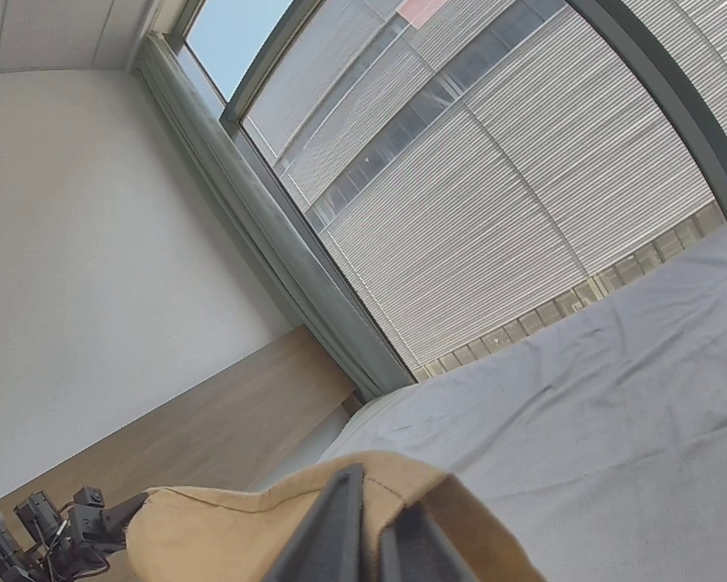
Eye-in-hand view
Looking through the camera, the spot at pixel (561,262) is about 1.05 m away.
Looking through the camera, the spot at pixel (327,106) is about 1.38 m away.
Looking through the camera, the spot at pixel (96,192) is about 1.23 m away.
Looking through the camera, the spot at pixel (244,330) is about 1.41 m away.
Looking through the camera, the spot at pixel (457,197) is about 1.19 m away.
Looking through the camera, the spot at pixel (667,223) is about 0.82 m away.
